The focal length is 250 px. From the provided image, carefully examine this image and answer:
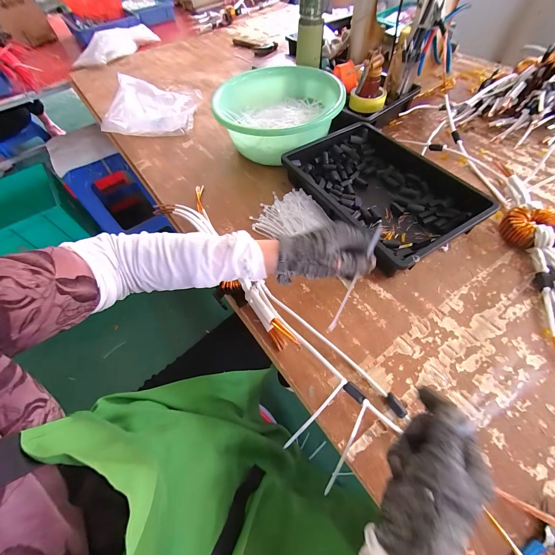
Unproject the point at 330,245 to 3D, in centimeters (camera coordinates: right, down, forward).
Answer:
(6.1, -3.7, 29.0)

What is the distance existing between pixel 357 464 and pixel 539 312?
375 millimetres

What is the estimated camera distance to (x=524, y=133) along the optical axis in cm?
62.6

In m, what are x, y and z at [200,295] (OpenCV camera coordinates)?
(-0.377, 0.089, 1.230)

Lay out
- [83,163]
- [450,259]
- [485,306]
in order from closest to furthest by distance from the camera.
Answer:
[485,306] < [450,259] < [83,163]

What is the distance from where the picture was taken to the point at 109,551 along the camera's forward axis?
21.8 cm

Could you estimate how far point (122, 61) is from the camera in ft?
3.383

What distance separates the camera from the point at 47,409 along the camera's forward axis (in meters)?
0.221

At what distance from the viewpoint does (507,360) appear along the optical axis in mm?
367

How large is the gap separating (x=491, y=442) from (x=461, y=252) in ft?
1.011

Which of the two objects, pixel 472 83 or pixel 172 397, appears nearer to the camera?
pixel 172 397

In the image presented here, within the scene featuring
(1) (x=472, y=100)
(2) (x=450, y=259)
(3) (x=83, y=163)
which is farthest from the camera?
(3) (x=83, y=163)

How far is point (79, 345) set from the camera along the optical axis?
113.2 cm

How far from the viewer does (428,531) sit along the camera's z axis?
178 millimetres

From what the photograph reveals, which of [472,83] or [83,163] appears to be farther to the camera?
[83,163]

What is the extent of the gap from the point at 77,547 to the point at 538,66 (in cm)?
119.0

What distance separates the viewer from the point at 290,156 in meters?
0.565

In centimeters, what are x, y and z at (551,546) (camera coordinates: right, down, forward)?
(28.4, 27.9, 26.1)

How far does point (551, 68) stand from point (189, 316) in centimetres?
145.5

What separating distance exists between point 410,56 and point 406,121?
5.76 inches

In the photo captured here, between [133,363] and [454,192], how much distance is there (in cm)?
136.9

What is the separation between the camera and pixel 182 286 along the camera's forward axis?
33.4 centimetres

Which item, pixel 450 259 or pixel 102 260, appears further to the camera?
pixel 450 259
